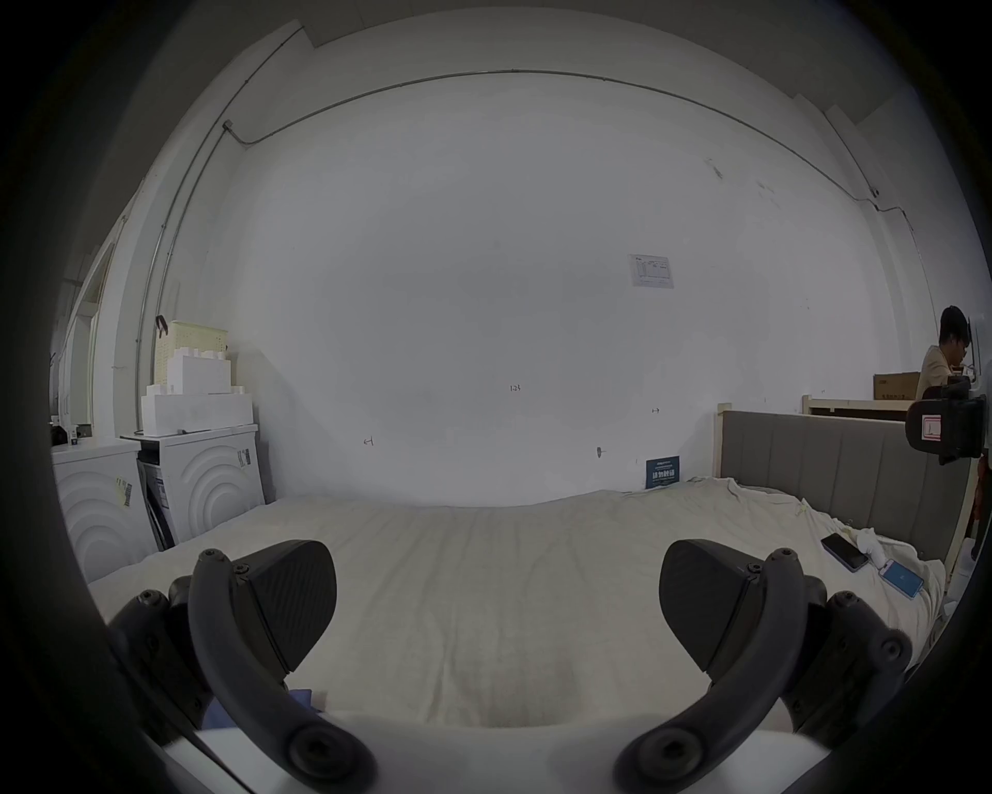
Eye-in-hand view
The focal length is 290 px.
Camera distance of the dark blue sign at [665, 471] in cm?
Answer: Maybe 116 cm.
